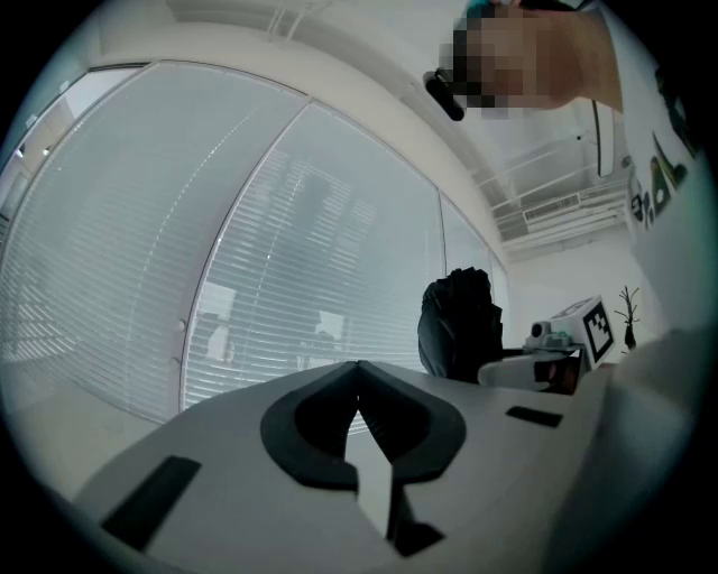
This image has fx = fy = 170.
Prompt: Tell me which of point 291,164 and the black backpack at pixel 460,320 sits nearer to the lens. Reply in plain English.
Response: Of point 291,164 and the black backpack at pixel 460,320, the camera is closer to the black backpack at pixel 460,320.

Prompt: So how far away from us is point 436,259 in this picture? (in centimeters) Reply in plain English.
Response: Relative to the camera, point 436,259 sits at a depth of 95 centimetres.

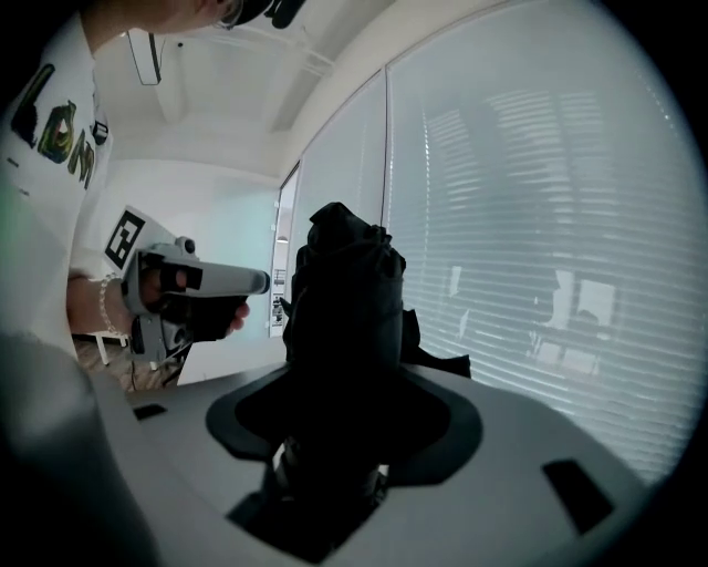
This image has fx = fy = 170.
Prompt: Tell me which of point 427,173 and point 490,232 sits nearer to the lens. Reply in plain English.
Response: Of point 427,173 and point 490,232, the camera is closer to point 490,232.

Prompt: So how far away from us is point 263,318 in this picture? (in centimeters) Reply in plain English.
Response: Relative to the camera, point 263,318 sits at a depth of 220 centimetres.

